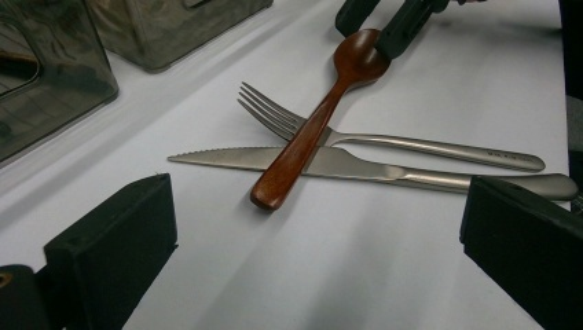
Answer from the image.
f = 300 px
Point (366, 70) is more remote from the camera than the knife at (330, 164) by 45 mm.
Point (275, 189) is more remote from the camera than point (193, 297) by 24 mm.
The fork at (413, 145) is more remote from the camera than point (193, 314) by 66 mm.
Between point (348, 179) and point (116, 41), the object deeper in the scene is point (116, 41).
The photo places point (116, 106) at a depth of 181 mm.
